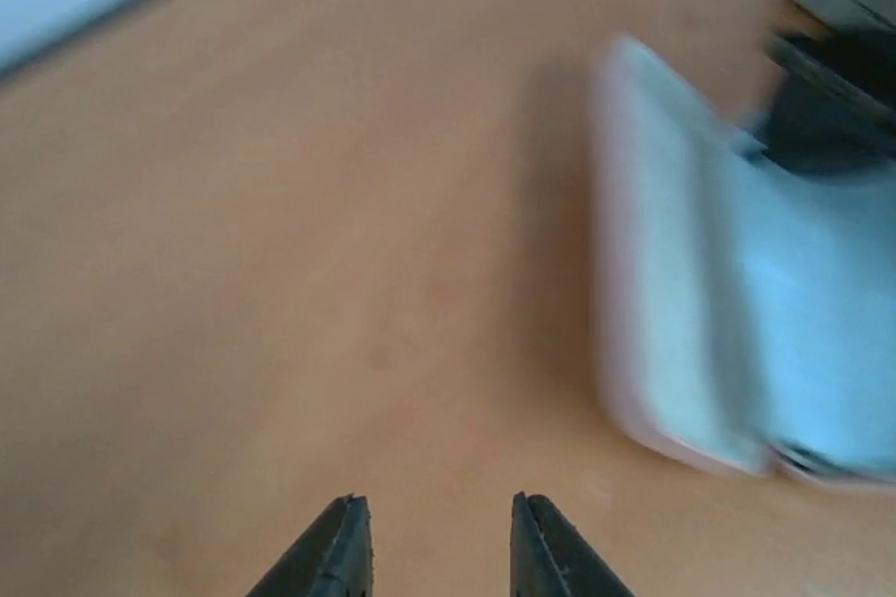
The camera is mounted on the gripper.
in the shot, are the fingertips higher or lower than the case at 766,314 lower
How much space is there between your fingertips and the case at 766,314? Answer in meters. around 0.180 m
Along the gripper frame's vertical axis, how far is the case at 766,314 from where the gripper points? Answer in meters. 0.022 m down
